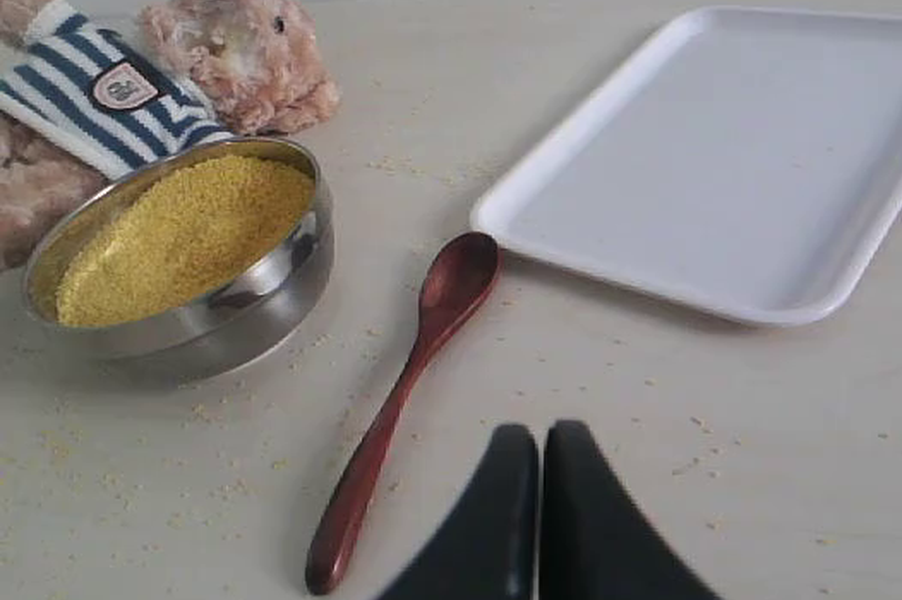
Measured along the approach axis, the fingertips are short of the wooden spoon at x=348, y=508 by 162 mm.
Compared with the jaws, the wooden spoon is off to the left.
Centering the tool tip on the nudged bowl spilling millet calls for a sideways translation of 177 mm left.
The Euclidean distance from the gripper fingertips to the metal bowl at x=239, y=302 is 266 mm.
